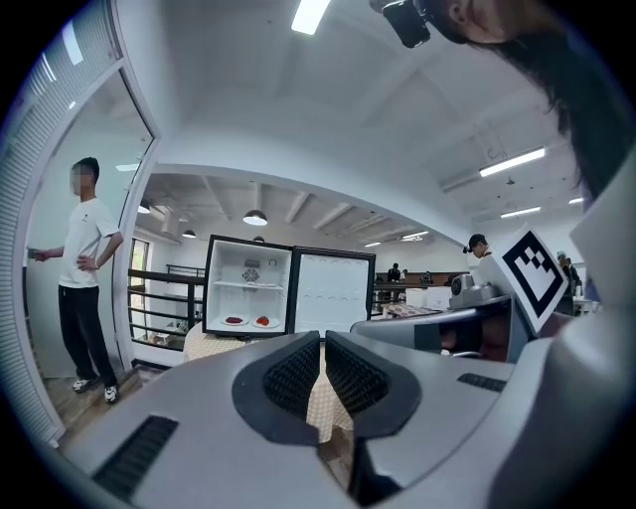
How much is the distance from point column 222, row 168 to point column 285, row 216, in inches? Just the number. 152.8
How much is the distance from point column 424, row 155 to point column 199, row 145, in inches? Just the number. 149.3
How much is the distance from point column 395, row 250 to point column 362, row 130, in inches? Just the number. 172.9
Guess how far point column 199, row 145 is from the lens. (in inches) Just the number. 48.9
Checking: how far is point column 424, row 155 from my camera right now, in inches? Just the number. 92.3
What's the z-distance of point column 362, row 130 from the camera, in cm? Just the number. 215.3
